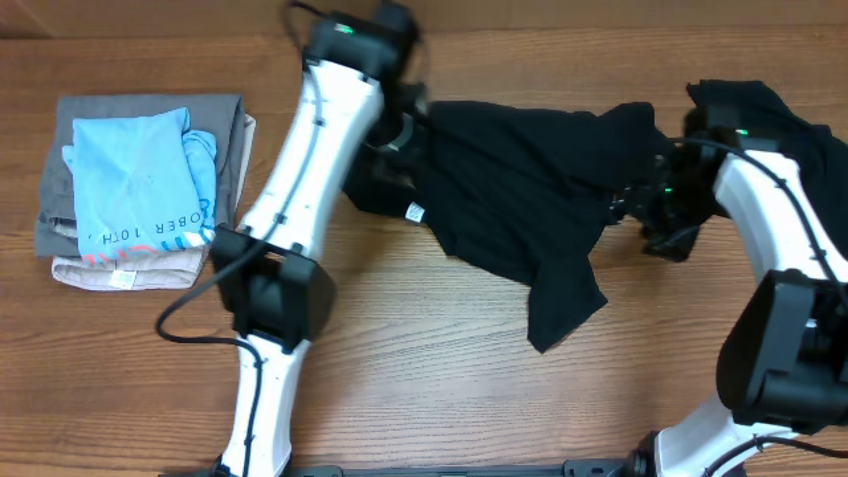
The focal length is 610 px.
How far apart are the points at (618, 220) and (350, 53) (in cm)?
42.4
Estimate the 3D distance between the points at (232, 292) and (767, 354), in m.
0.44
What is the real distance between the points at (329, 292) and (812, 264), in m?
0.41
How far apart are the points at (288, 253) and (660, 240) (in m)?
0.50
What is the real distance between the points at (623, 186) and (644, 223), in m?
0.06
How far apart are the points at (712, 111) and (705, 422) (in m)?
0.35
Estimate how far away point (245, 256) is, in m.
0.57
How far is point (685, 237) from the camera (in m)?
0.78
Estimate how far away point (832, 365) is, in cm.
47.5
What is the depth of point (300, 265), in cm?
50.0
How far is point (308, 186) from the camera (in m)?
0.52
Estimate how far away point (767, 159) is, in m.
0.59
